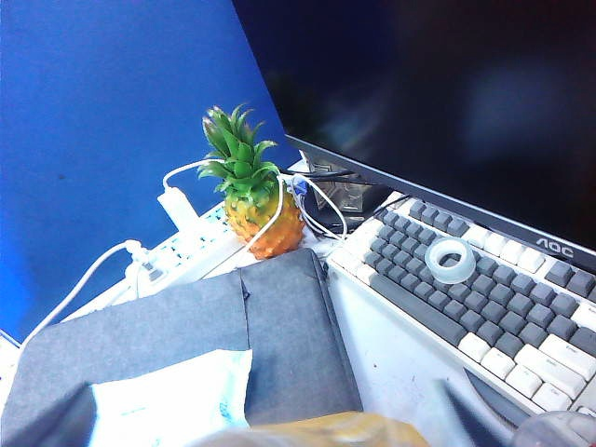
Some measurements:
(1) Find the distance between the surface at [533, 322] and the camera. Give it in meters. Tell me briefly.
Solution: Somewhere near 0.378 m.
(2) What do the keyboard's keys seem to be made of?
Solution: They seem to be made of plastic.
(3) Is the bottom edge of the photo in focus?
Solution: No, the things along the bottom edge are blurry.
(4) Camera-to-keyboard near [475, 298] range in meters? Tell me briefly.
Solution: Estimated at 0.413 m.
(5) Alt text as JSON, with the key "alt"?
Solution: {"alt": "A desk with a pineapple, a power strip, a grey and white keyboard with a ring on it, and a dark monitor"}
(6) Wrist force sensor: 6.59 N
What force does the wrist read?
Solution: The wrist force sensor reads 6.59 N.
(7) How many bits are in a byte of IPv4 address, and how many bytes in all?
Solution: 8 bits, 4 bytes
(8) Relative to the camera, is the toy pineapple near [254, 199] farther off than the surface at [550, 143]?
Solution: Yes.
